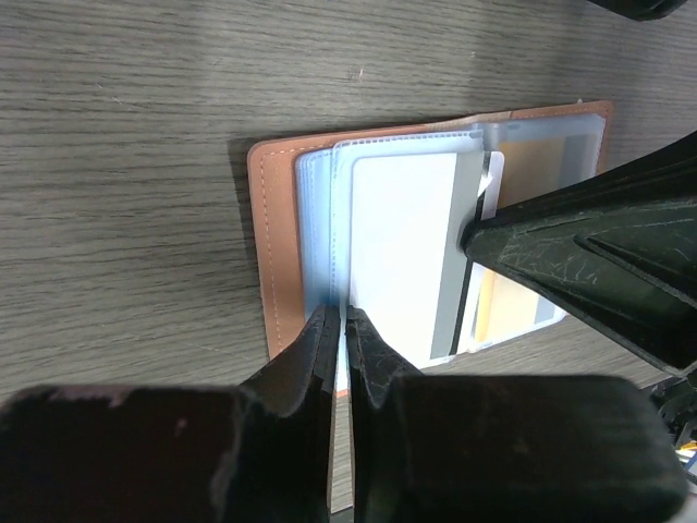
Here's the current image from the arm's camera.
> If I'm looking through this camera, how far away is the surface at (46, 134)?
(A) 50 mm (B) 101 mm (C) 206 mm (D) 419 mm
(B)
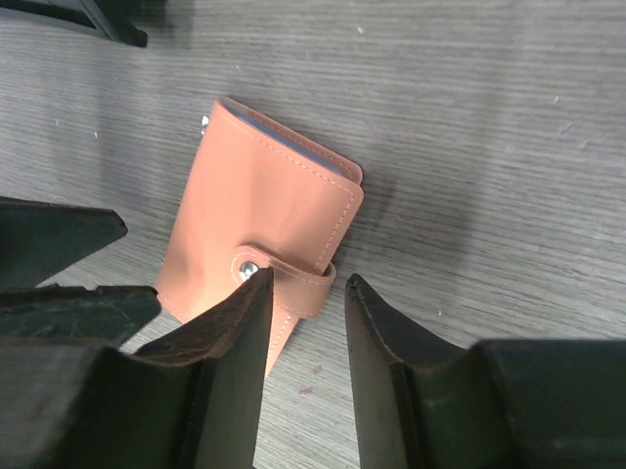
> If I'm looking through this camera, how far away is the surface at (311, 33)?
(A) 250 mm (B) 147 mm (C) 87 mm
(B)
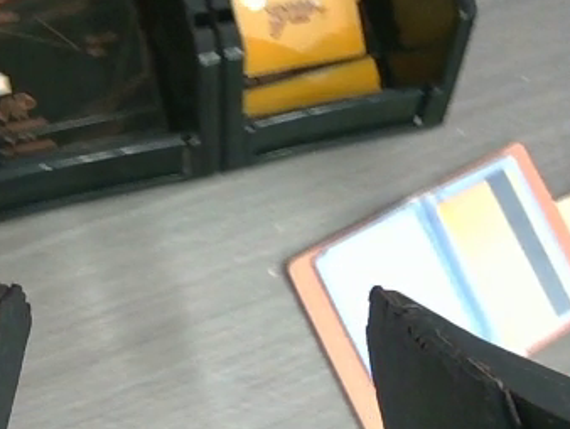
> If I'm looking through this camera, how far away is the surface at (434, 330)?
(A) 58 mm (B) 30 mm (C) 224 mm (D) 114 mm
(D)
